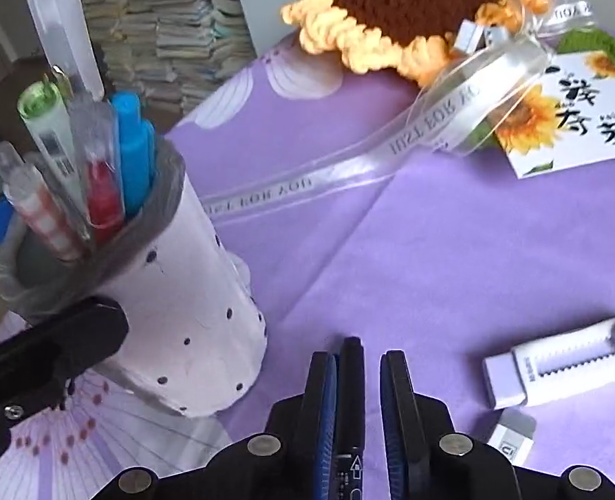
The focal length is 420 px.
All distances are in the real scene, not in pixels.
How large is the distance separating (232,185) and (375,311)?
0.123 m

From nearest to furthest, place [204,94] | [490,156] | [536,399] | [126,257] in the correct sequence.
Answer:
[126,257] → [536,399] → [490,156] → [204,94]

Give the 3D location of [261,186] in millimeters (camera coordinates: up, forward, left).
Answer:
(37, 248, 28)

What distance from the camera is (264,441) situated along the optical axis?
8.1 centimetres

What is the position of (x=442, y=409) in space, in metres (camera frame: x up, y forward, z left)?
(-0.037, 0.090, -0.031)

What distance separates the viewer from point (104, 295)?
10.0 cm

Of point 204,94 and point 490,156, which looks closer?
point 490,156

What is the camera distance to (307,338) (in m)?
0.181

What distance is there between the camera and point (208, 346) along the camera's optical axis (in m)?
0.142

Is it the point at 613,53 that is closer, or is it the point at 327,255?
the point at 327,255

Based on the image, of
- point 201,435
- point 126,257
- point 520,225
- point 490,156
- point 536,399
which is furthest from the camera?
point 490,156

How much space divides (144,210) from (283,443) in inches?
2.62

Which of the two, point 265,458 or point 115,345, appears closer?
point 265,458

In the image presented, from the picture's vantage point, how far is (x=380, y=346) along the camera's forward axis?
17.1cm

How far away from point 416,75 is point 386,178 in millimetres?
83

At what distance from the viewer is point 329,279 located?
7.77 inches

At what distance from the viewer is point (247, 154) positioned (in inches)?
10.65

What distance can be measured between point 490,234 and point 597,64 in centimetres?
14.4

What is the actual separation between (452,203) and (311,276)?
0.081 meters

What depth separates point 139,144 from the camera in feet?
0.301

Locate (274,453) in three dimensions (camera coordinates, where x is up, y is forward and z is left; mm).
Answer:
(-40, 77, 7)

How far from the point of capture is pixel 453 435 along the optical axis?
7.7cm

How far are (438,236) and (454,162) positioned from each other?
0.054m
